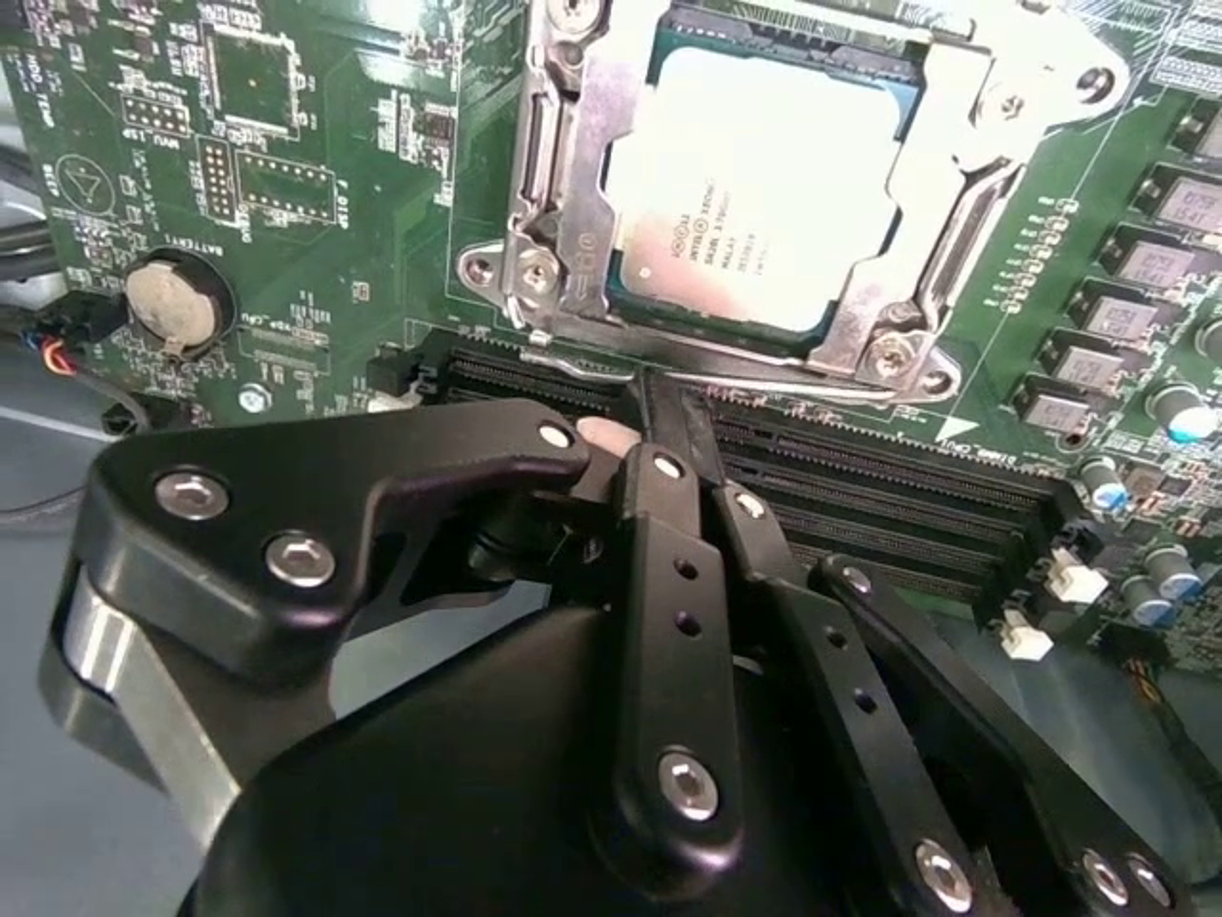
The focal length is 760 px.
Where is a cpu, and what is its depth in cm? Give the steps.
Position in the image: (764, 182)
Edge pixels: (614, 160), (890, 221)
Size in the image = √((890 - 614)² + (221 - 160)²) = 283 px
Physical size ≈ 4.9 cm
Distance = focal length · physical size / size in the image = 760 · 4.9 / 283 = 13.2 cm
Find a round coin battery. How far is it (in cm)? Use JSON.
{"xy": [168, 304], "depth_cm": 16.3}
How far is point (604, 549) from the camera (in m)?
0.105
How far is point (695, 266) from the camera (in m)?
0.138
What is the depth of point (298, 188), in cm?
14.9
